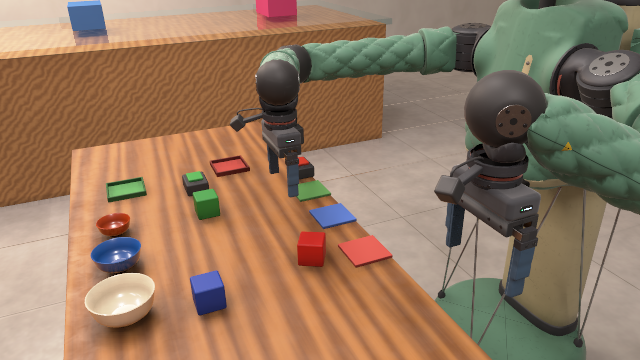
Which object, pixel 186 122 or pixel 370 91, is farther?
pixel 370 91

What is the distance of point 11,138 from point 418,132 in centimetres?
276.5

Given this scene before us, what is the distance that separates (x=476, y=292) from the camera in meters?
1.841

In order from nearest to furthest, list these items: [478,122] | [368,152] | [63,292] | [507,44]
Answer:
[478,122]
[507,44]
[63,292]
[368,152]

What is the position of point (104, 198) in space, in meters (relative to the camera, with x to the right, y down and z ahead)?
(-0.584, 0.050, 1.356)

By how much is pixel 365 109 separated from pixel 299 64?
7.909 feet

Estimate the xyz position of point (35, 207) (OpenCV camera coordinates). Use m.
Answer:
(-1.677, 0.162, 2.948)

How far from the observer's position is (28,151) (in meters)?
2.895

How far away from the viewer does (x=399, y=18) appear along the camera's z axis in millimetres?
5524

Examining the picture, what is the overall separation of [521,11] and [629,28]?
261mm

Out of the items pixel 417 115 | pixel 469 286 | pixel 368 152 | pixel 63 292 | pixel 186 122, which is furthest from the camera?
pixel 417 115

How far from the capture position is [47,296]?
2.208 meters

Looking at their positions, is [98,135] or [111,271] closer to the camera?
[111,271]

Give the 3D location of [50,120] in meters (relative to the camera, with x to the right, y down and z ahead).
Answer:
(-1.550, -0.342, 2.876)

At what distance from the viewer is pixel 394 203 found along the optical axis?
9.563 feet

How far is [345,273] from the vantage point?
103.6cm

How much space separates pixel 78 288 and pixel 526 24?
3.876 feet

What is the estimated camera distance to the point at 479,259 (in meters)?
2.401

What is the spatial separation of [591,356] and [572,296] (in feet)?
1.441

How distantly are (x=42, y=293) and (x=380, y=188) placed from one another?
1.882 metres

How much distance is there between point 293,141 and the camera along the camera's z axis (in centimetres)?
96.9

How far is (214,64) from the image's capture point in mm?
3122
